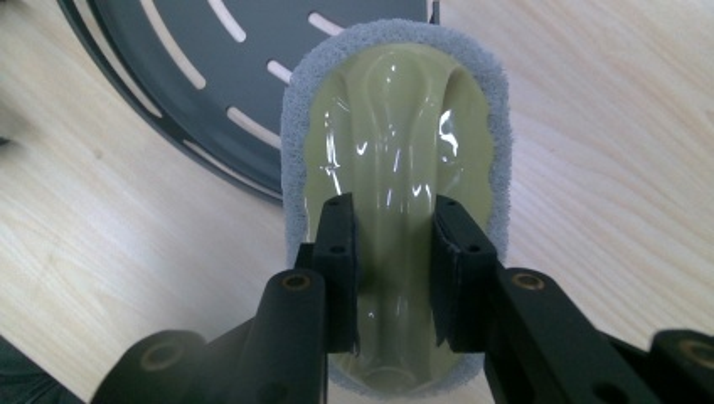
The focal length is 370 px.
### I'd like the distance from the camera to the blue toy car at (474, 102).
The camera can't see the blue toy car from here.

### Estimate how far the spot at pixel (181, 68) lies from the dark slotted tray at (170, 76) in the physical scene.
0.9 centimetres.

